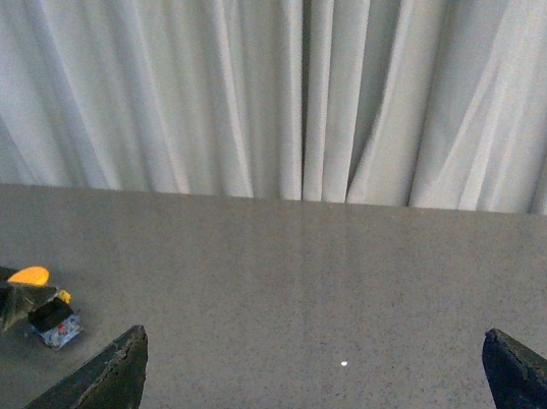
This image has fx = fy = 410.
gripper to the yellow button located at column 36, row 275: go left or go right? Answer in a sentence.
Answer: To line up with the yellow button located at column 36, row 275, the gripper must shift left.
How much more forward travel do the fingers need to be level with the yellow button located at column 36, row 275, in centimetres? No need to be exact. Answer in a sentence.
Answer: The approach depth from the fingertips to the yellow button located at column 36, row 275 is about 24 centimeters.
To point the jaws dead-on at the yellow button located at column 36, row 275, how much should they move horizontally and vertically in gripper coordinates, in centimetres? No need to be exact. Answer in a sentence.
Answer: The alignment correction needed for the yellow button located at column 36, row 275 in the gripper frame is 24 centimeters left and 14 centimeters down.
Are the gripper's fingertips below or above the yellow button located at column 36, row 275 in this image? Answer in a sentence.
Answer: The gripper's fingertips appear below the yellow button located at column 36, row 275 in the image.
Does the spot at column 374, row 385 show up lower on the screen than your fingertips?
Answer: Yes.
